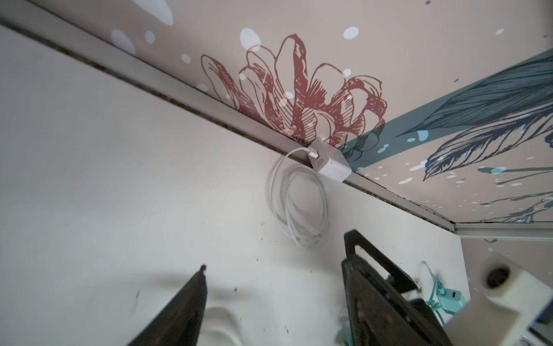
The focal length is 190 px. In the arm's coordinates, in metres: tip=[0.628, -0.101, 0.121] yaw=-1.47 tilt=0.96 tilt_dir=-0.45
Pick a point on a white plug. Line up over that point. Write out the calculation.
White plug: at (329, 162)
Going straight down, the gripper lands at: (207, 259)
Gap right in the image: about 0.141 m
Gap up in the image: about 0.105 m
Image right, in the arm's axes = (cos(yaw), sin(yaw)) = (cos(-1.47), sin(-1.47)) = (0.101, -0.995)
Image up, in the arm's axes = (-sin(yaw), cos(yaw)) = (0.995, 0.101)
Move = gap right * image right + gap up * image up = 0.141 * (0.101, -0.995) + 0.105 * (0.995, 0.101) = (0.119, -0.130) m
Target = tip + move = (0.628, -0.101) + (0.119, -0.130) = (0.747, -0.231) m
Length of the move = sqrt(0.119^2 + (-0.130)^2) = 0.176 m
Lined up before moving (within 0.02 m)? 0.176 >= 0.02, so no
